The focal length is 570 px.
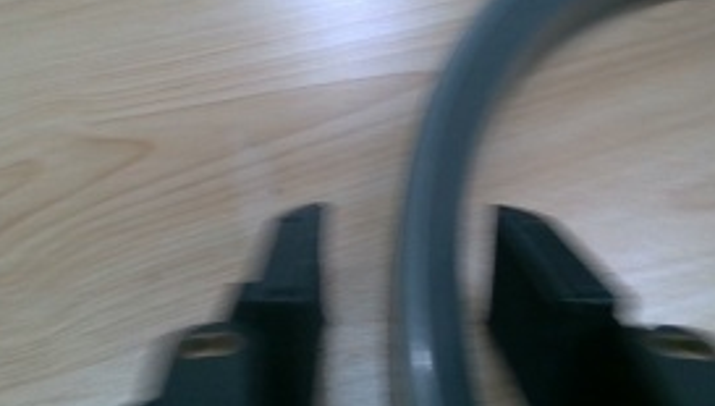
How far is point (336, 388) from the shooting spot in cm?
10.3

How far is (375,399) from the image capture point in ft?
0.34

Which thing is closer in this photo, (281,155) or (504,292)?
(504,292)

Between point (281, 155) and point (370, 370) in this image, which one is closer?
point (370, 370)

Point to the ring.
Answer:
(433, 299)

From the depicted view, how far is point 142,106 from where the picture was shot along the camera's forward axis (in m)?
0.14

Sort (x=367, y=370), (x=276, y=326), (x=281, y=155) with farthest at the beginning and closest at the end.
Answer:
(x=281, y=155)
(x=367, y=370)
(x=276, y=326)

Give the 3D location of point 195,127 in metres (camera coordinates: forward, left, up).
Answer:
(0.136, 0.039, 0.018)

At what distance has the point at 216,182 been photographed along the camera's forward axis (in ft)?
0.42

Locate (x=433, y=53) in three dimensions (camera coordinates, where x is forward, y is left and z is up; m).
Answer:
(0.151, -0.020, 0.039)

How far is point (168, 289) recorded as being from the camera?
0.372ft

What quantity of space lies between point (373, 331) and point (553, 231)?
4.1cm

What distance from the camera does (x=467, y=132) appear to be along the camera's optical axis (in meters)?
0.10

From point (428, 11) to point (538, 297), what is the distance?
0.11 m

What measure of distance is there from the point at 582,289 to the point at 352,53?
9.7 cm

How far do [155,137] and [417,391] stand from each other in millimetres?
91

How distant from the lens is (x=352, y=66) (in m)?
0.15

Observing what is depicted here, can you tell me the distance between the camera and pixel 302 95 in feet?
0.47
